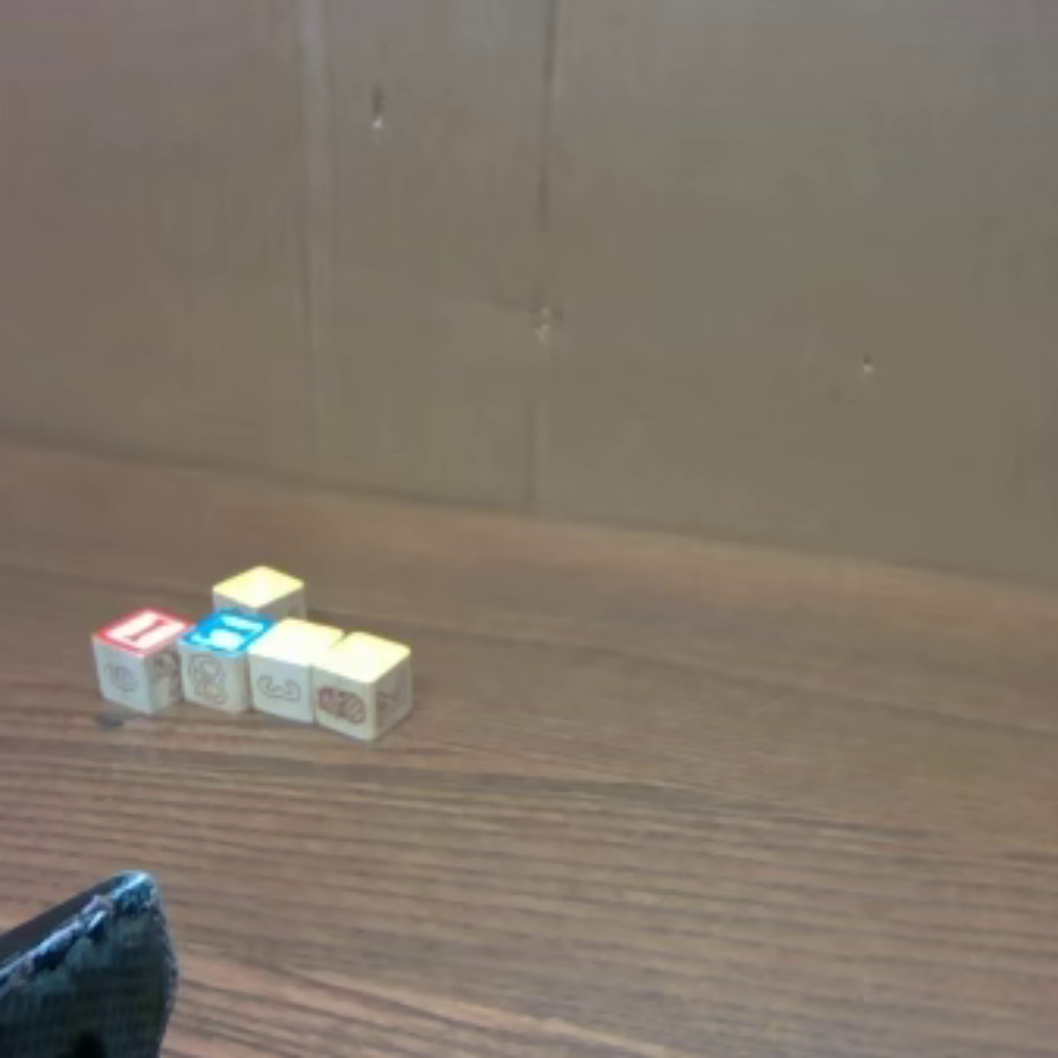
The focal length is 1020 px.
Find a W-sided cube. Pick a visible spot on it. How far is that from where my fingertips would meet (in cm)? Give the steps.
Where the fingertips would meet: at (652, 931), depth: about 9.5 cm
W-sided cube: at (139, 662), depth: about 41.6 cm
Ahead = object depth - fingertip depth = 41.6 - 9.5 = 32.1 cm
Right of the fingertips: about -21.2 cm
Down from the fingertips: about 0.8 cm
Distance = sqrt(ahead^2 + right^2 + down^2) = sqrt(32.1^2 + (-21.2)^2 + 0.8^2) = 38.5 cm
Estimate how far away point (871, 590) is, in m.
0.588
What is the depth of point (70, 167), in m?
0.617
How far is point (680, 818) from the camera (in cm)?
39.4
